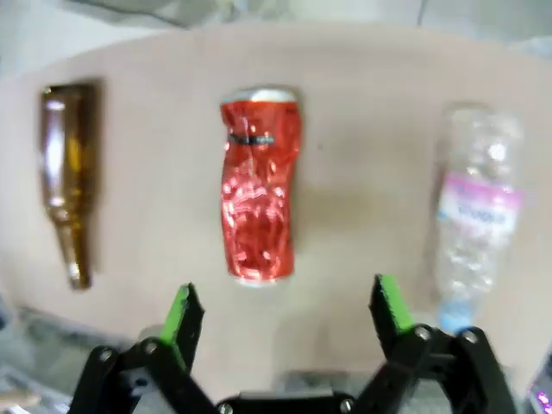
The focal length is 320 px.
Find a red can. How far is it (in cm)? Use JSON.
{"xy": [261, 118], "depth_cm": 18.4}
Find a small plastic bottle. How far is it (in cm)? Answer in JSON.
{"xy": [479, 203], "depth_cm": 17.5}
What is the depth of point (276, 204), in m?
0.202
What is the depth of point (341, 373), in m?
0.290
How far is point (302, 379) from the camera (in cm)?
29.9
